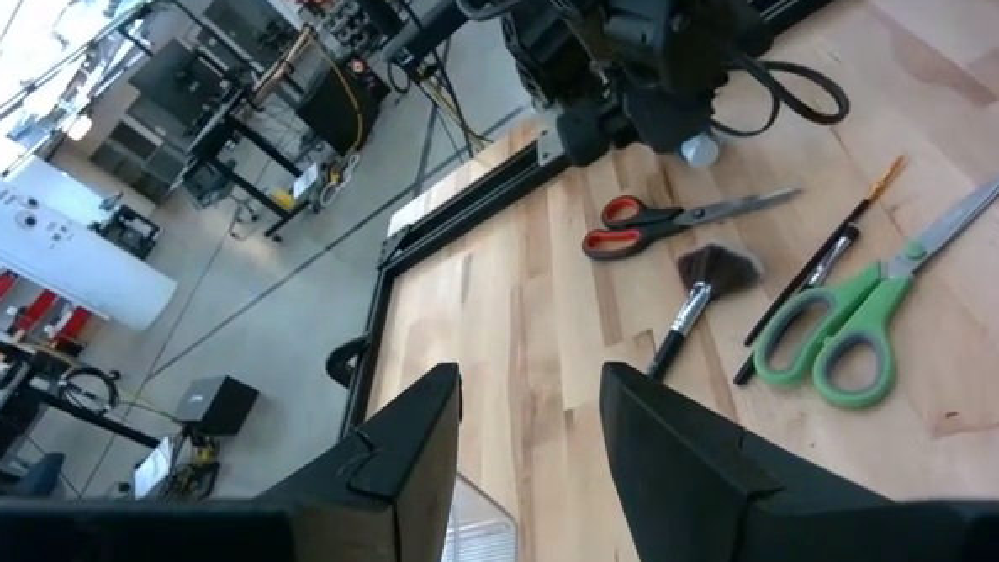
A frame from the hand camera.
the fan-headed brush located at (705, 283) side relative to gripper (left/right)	right
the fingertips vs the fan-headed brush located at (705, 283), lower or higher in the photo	lower
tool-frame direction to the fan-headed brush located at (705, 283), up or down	down
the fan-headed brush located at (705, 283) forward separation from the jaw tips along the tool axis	11.6 inches
